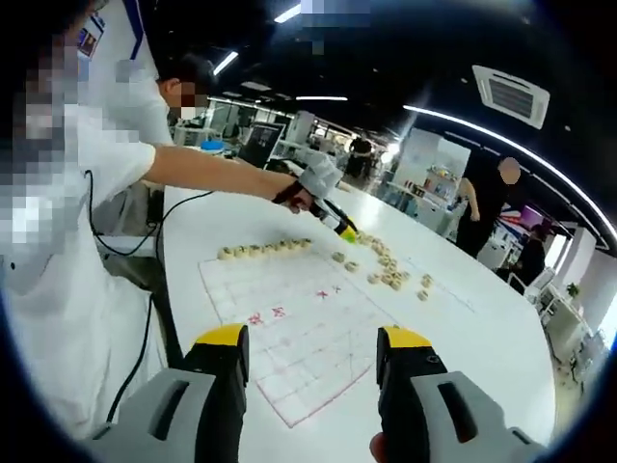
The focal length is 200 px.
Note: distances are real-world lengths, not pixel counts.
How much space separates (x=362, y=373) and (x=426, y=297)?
27.4 cm

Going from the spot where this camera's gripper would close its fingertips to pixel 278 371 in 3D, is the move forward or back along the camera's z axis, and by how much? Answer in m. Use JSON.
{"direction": "forward", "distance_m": 0.060}

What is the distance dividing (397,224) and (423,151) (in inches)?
158.27

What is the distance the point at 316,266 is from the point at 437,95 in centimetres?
390.9

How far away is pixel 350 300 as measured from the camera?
0.336 m

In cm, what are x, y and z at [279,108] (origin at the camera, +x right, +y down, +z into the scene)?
(-91.5, -346.6, 469.3)

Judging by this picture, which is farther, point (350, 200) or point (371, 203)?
point (371, 203)

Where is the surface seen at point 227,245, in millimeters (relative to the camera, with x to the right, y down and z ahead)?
(-168, 20, 373)

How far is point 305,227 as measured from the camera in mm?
559

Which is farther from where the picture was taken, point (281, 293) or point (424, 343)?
point (281, 293)

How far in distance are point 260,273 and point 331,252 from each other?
0.194 meters

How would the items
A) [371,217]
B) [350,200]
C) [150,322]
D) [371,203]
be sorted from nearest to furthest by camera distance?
[150,322]
[371,217]
[350,200]
[371,203]

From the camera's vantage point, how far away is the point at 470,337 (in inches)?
11.62

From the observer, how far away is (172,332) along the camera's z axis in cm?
23.1

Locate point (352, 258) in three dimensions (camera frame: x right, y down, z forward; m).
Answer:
(0.095, 0.054, 0.477)

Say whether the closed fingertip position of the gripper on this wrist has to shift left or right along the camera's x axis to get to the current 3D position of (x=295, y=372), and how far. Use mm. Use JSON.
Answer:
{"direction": "left", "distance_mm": 31}

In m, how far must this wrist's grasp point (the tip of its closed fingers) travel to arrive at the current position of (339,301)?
0.209

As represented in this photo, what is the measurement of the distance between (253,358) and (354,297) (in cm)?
21.1

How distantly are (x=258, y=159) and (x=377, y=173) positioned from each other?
13.985ft

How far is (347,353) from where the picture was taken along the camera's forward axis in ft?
0.768

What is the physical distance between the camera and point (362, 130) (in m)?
4.408

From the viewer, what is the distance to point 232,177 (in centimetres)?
37.0

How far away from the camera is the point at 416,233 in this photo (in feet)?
2.783

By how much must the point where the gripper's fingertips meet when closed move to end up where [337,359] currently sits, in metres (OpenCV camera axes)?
(0.021, 0.103, 0.095)

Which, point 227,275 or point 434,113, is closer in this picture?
point 227,275

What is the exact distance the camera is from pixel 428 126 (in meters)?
3.783

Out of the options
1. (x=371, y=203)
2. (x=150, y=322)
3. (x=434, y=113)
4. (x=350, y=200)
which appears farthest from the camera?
(x=434, y=113)
